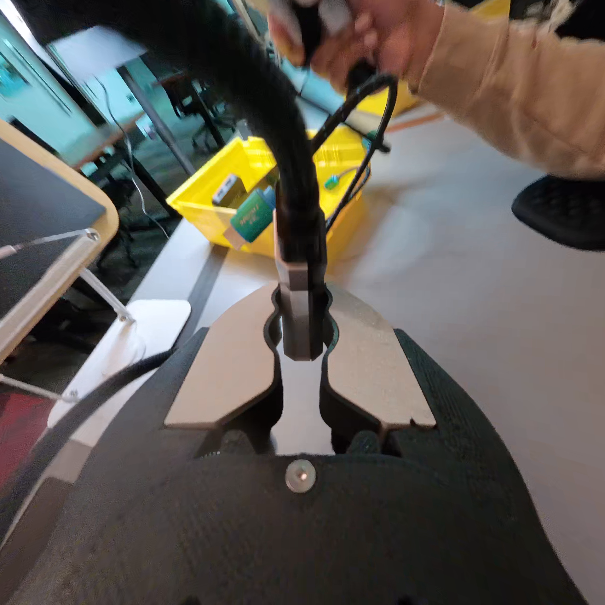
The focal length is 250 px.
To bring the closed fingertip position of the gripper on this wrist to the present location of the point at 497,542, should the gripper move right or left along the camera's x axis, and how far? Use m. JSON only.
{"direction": "right", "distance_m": 0.033}

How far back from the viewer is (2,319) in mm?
251

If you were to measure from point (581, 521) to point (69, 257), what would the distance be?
0.509 metres

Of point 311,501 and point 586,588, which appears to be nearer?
point 311,501

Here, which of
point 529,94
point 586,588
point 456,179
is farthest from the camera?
point 456,179

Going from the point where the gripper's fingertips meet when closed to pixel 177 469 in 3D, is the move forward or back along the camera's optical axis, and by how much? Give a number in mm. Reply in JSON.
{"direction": "back", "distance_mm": 93}

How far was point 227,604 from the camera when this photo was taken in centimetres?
3.6

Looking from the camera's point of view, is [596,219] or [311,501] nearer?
[311,501]

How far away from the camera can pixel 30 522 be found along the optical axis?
0.295 m

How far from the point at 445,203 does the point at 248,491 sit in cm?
43.8

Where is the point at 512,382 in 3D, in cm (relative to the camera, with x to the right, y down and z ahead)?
(18.7, 7.1, 22.5)

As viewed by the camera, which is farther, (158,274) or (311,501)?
(158,274)

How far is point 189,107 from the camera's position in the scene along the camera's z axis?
291.9cm

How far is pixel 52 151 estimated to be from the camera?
1878 mm

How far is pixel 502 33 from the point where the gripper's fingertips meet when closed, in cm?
32.5

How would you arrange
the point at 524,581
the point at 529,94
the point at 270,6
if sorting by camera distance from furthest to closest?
the point at 529,94, the point at 270,6, the point at 524,581

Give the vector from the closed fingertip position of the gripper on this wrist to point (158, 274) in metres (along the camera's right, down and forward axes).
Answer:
(-0.297, -0.049, 0.381)

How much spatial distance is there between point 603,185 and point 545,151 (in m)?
0.078

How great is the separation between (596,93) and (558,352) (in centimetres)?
26.3

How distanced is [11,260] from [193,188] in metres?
0.296

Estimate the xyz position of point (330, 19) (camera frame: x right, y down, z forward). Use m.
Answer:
(0.025, -0.261, 0.234)

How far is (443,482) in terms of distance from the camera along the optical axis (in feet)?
0.162

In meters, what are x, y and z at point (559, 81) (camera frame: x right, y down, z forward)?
(0.257, -0.221, 0.254)

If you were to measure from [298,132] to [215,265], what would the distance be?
0.445 meters

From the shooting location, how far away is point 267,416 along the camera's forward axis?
7.3cm

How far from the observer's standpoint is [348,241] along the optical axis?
0.399 metres

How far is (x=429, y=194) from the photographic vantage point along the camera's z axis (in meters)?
0.400
